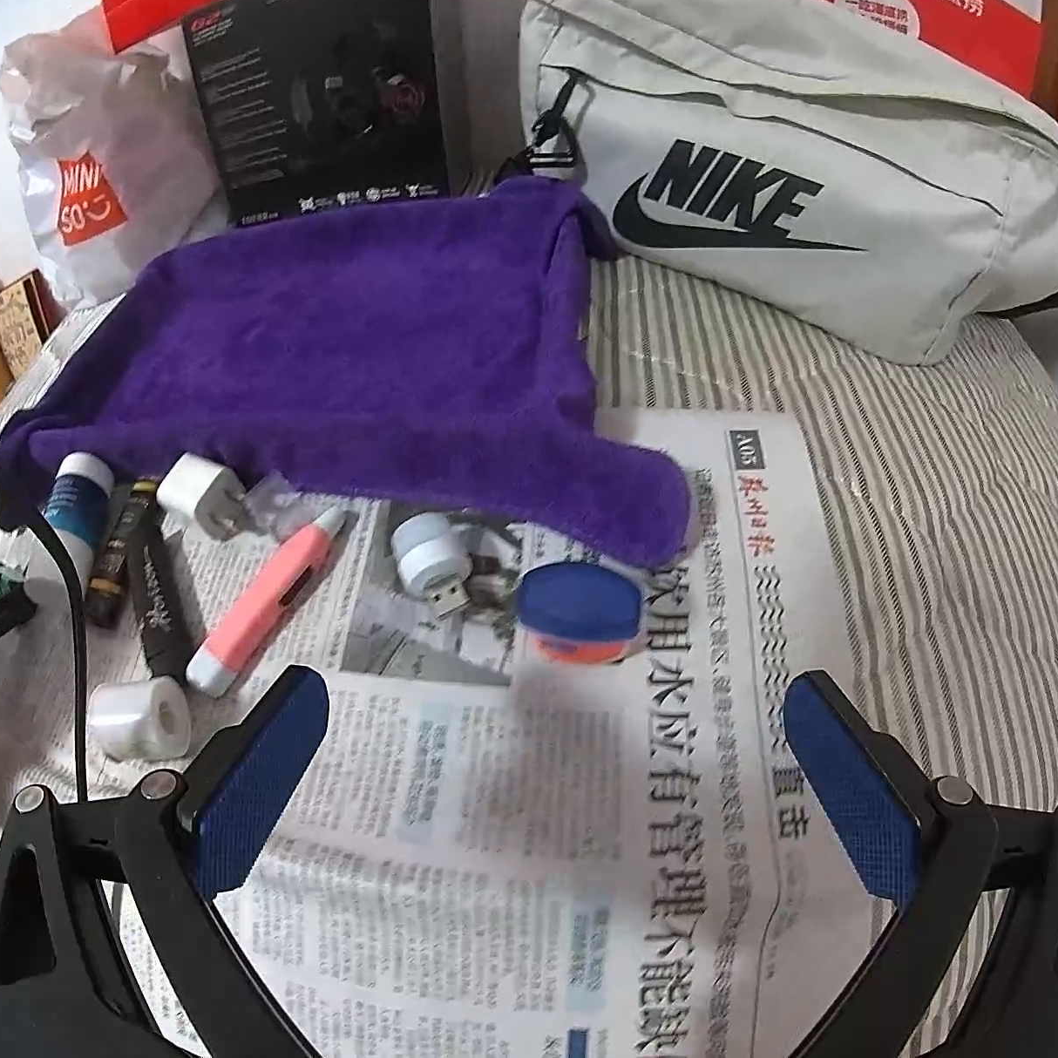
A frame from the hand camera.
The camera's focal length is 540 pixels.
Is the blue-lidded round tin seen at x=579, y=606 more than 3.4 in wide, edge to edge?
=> No.
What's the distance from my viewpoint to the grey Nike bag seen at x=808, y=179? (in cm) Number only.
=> 20.5
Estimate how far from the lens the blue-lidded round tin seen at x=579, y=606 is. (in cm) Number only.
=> 14.9
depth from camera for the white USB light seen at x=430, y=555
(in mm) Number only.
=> 170
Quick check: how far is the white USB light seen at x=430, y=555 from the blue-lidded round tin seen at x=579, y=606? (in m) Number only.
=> 0.053
